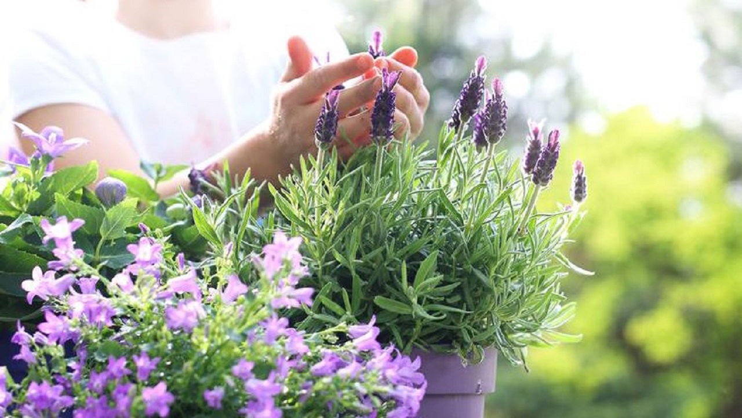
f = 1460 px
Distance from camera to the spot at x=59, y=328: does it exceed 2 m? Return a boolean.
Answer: False
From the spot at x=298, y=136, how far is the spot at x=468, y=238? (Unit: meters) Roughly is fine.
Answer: 0.2
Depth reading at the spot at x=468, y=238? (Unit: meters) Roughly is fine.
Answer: 1.2
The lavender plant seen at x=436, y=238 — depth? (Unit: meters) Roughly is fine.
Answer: 1.2
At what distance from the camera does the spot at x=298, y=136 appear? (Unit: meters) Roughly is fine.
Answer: 1.3
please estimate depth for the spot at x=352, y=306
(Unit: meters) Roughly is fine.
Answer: 1.2
